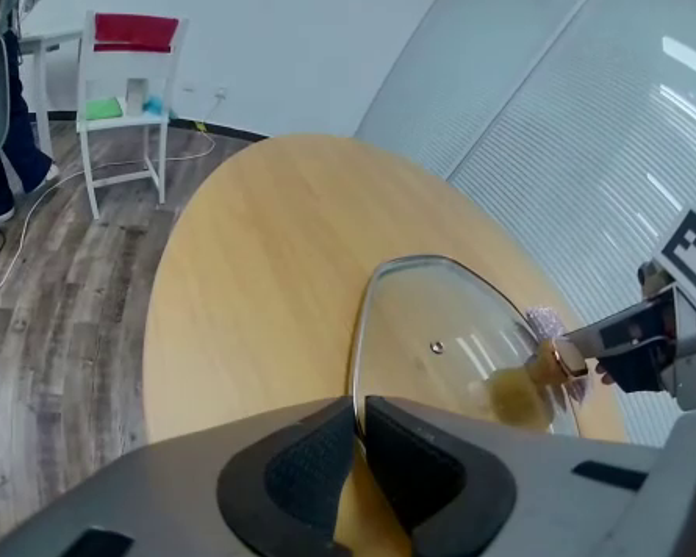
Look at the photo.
How far into the scene is point 362,280, counting from the camera? In millimetres, please. -> 184 millimetres
Is point 280,205 more in the foreground than point 265,146? -> yes
Which one is closer to the lens, point 448,393 or point 438,118, in this image? -> point 448,393
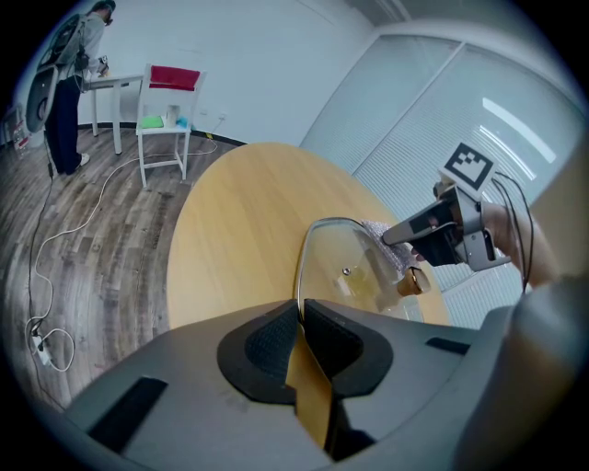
How far into the scene is point 253,186, counting from the camera? In millimetres, please. -> 188 millimetres
Is point 365,170 more in the foreground than point 281,315? -> no
Which one is closer to the lens, point 283,196 or point 277,132, in this image? -> point 283,196
